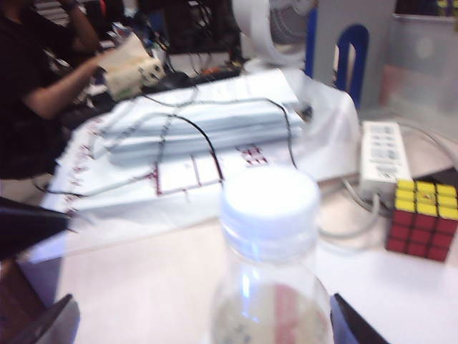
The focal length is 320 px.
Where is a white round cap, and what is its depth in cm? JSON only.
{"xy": [269, 203], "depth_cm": 12.0}
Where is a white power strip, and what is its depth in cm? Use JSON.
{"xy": [383, 160], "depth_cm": 42.8}
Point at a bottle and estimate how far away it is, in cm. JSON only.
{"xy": [269, 301], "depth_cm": 13.8}
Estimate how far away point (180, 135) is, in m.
0.50
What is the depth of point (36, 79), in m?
1.14
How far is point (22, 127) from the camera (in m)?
1.13
